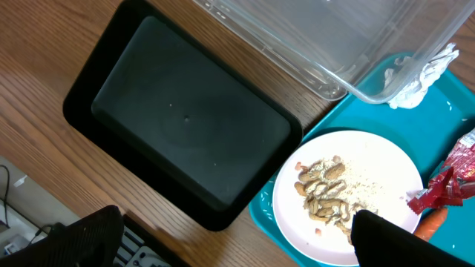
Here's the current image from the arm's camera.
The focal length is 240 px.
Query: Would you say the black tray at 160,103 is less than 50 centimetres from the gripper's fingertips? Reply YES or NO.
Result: YES
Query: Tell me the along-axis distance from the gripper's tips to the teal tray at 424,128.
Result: 20.6 centimetres
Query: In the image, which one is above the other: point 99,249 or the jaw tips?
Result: the jaw tips
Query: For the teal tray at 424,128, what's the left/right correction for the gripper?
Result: 23.7 centimetres right
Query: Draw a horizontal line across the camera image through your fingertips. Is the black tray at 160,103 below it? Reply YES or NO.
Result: NO
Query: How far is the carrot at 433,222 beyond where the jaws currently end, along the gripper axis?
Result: 15.5 centimetres
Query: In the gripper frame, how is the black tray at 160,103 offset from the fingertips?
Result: 10.8 centimetres left; 3.7 centimetres down; 24.8 centimetres forward
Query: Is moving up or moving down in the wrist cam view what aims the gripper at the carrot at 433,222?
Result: down
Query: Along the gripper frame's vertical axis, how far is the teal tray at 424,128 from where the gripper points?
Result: 5.5 centimetres down
